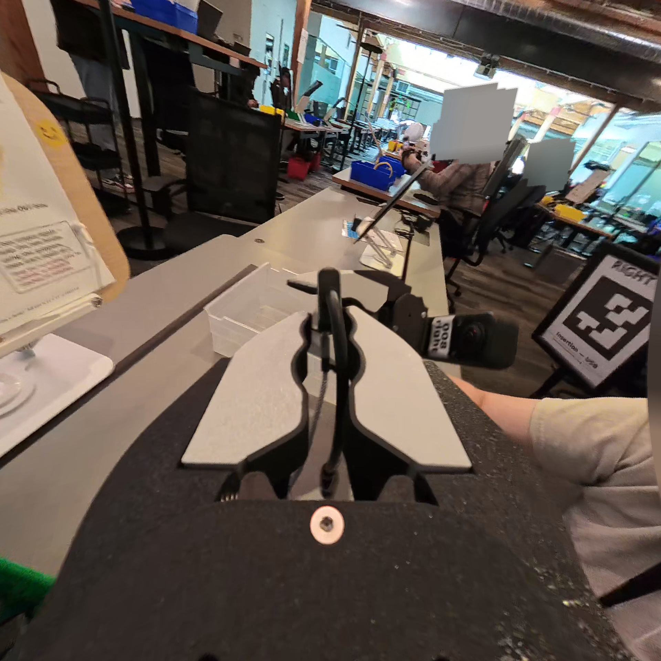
[request] Looking at this photo, what's the depth of pixel (454, 358)?
(1) 5.3 inches
(2) 9.3 inches
(3) 3.1 inches
[reply] 2
[request] Tell me how far into the scene pixel (301, 428) sits, measured from the camera.
(1) 5.7 inches
(2) 2.8 inches
(3) 11.6 inches
[reply] 2
[request] Determine the distance from pixel (155, 116) to pixel (301, 428).
(1) 124.3 inches
(2) 180.5 inches
(3) 85.7 inches
(4) 59.0 inches
[reply] 1
[request] Which is farther away in this picture, pixel (628, 370) or pixel (430, 29)?
(1) pixel (628, 370)
(2) pixel (430, 29)
[reply] 2
